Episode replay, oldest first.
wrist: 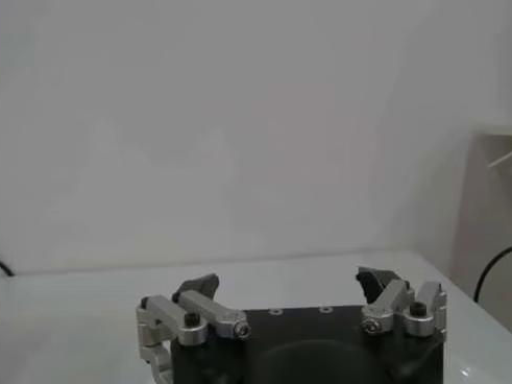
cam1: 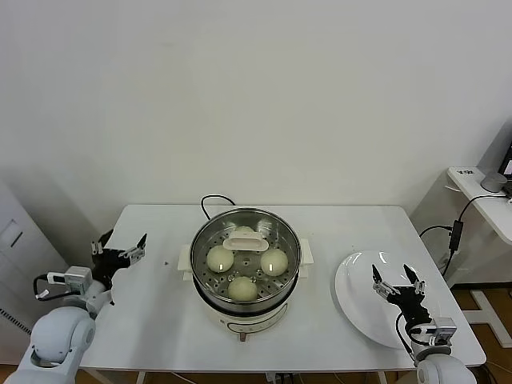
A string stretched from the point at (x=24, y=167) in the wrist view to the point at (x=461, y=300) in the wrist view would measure 689 millimeters.
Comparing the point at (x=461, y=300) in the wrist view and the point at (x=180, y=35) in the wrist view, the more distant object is the point at (x=180, y=35) in the wrist view.
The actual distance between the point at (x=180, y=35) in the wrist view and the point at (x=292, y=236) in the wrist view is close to 371 millimeters.
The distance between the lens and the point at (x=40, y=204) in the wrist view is 599 millimeters.
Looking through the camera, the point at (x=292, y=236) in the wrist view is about 603 millimeters away.
